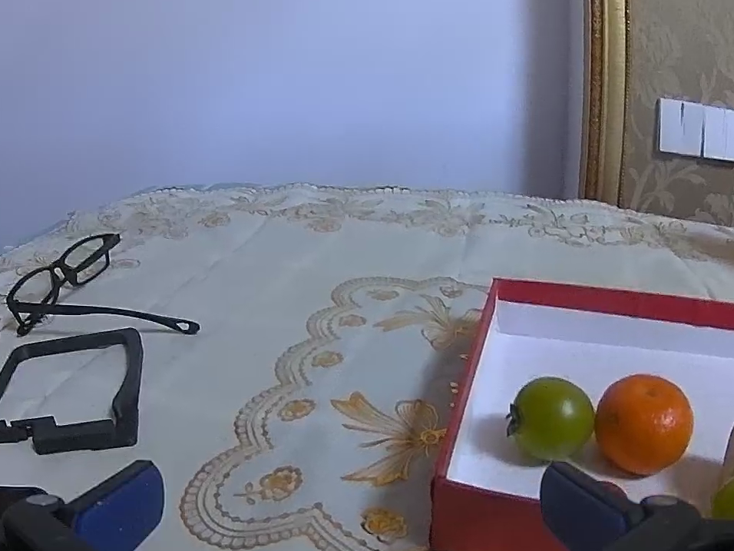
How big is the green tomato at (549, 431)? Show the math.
Real size ~ 3.5 cm
Edge pixels: (544, 462), (558, 378)
Apparent size = sqrt((558 - 544)**2 + (462 - 378)**2) = 85 px
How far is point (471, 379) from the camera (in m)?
0.247
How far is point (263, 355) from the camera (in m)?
0.325
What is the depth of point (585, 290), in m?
0.319
